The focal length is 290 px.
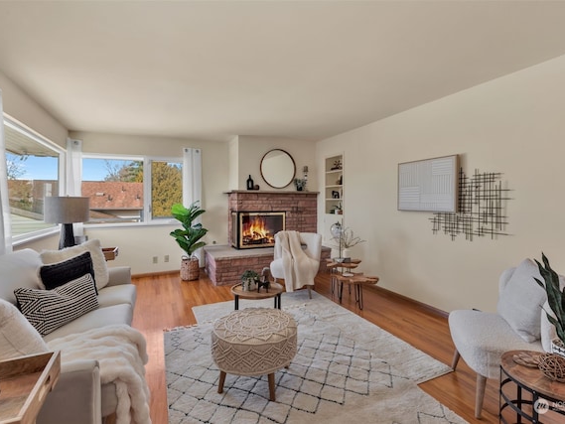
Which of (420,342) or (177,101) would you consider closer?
(420,342)

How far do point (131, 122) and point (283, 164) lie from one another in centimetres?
259

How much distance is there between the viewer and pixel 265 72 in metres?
2.62

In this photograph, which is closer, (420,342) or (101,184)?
(420,342)

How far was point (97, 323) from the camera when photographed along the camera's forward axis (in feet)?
6.69

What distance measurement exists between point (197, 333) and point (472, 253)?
2.93m

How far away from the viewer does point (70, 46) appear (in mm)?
2182

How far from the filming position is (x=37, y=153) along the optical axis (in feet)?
11.7

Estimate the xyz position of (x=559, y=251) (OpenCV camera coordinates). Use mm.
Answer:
(2268, 325, 2311)

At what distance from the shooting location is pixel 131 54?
229 cm

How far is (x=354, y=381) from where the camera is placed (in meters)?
2.08

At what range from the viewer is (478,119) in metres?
2.90

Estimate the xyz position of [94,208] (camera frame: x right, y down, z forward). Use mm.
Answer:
(-3133, -66, 4952)

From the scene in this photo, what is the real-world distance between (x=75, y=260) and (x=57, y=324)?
64 cm

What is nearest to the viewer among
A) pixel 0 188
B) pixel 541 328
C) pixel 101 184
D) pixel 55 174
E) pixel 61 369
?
pixel 61 369

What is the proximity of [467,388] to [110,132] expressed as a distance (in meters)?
5.70

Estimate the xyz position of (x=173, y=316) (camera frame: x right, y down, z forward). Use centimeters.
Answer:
(-125, 120, 337)

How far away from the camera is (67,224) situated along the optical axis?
131 inches

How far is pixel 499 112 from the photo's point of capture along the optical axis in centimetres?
271

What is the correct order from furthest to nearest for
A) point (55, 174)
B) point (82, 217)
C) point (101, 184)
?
point (101, 184)
point (55, 174)
point (82, 217)

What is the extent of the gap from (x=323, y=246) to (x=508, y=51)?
3.86 metres

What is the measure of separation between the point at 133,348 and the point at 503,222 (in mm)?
3182
